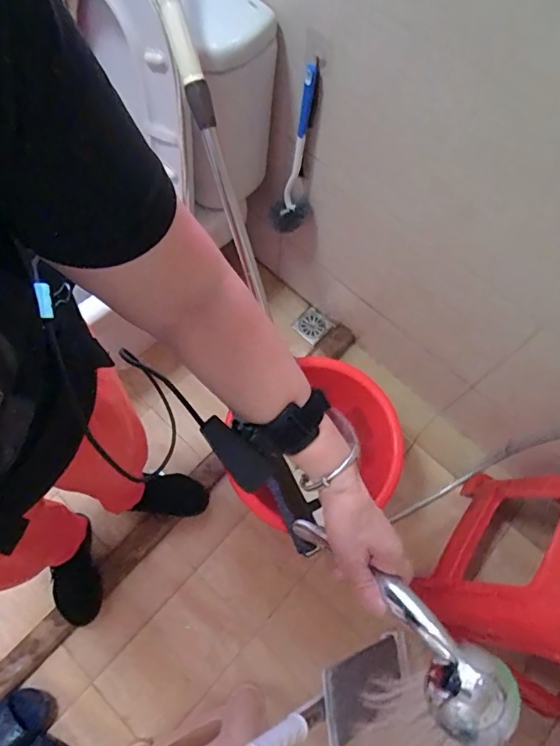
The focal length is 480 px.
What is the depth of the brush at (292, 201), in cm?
93.2
